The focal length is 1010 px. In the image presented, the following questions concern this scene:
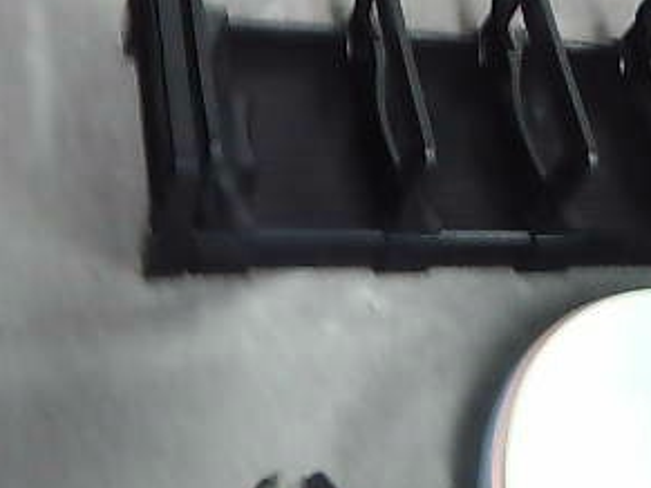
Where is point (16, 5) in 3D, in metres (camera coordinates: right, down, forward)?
(-0.133, -0.103, 0.436)

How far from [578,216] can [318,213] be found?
0.111 metres

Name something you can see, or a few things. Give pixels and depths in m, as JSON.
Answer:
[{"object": "rack", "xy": [546, 139], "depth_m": 0.441}]

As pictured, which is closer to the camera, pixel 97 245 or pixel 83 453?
pixel 83 453

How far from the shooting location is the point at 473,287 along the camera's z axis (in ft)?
1.418

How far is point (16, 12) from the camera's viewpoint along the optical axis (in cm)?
43.4

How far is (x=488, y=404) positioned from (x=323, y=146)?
12.8 cm

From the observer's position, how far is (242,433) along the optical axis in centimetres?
37.0

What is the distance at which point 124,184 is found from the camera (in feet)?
1.337

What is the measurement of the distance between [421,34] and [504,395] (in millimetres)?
175

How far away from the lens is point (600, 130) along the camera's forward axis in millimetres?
480

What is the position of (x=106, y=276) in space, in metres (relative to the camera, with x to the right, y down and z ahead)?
(-0.084, 0.012, 0.385)

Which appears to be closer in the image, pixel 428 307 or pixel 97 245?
pixel 97 245

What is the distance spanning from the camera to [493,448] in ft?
1.229

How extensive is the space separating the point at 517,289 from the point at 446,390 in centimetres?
6.2

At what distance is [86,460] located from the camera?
1.145 ft

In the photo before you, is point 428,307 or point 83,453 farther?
point 428,307

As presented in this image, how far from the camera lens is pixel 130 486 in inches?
13.73
